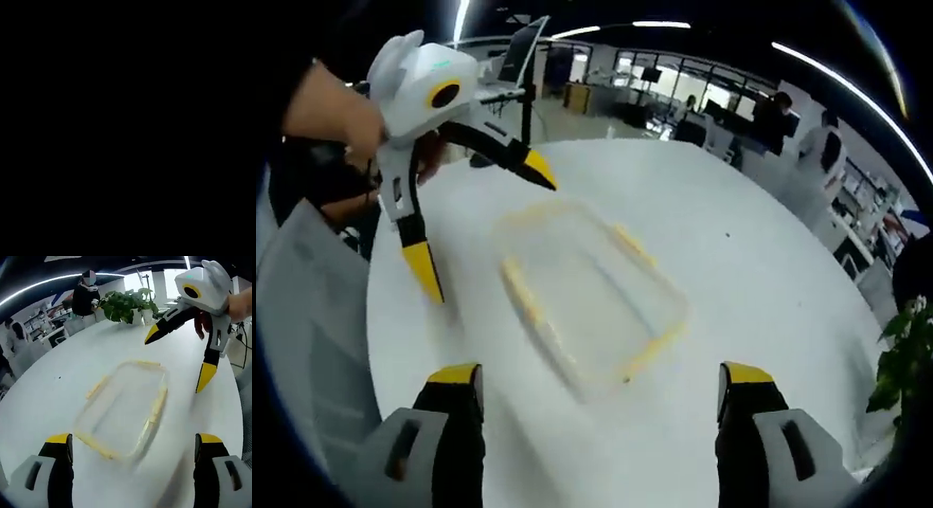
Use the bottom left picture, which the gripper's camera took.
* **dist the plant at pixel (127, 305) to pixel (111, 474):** 751 mm.
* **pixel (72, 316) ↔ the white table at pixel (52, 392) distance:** 3364 mm.
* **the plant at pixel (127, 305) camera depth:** 560 mm.
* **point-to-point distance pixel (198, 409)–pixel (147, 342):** 186 mm.
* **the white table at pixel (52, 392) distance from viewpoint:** 344 mm.
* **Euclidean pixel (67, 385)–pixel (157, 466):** 350 mm.
